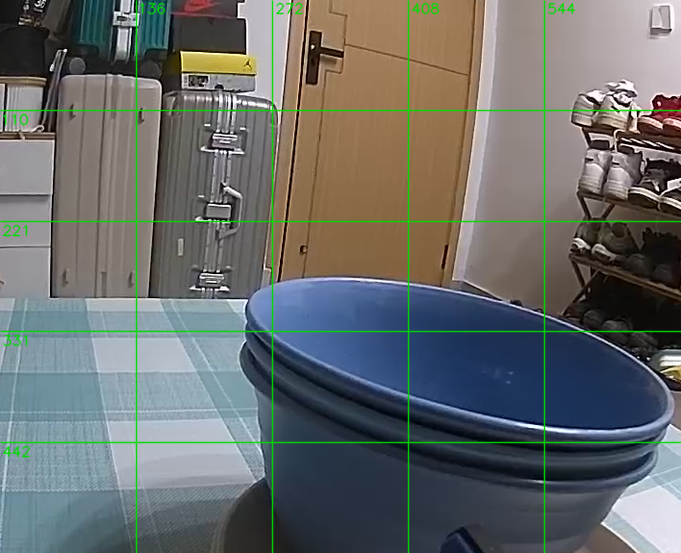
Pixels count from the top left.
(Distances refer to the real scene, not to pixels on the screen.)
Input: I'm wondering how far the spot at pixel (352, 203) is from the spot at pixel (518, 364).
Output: 2.86m
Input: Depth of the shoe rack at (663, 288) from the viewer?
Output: 2.03m
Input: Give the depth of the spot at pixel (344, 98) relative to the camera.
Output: 3.00m
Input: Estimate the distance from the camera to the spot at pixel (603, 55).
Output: 2.62m
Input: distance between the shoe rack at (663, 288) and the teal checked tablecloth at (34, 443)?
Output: 2.22m
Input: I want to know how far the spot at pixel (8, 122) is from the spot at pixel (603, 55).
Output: 2.68m
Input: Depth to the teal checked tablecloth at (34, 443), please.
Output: 0.37m
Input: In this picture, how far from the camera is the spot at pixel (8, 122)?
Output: 1.79m
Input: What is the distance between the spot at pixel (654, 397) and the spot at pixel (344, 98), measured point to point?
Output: 2.93m
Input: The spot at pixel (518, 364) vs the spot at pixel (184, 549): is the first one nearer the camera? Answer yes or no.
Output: No
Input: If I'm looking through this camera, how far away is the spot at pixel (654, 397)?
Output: 0.24m
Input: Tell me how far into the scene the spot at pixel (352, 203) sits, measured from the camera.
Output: 3.17m
